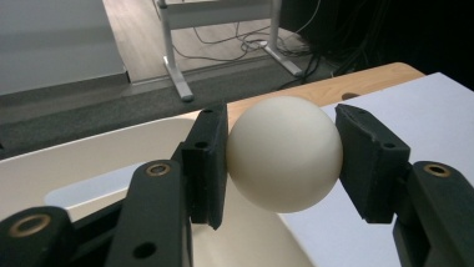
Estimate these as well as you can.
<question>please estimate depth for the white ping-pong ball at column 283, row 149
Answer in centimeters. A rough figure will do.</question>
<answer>10 cm</answer>
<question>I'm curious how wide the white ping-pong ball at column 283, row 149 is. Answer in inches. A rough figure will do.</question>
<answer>2 in</answer>
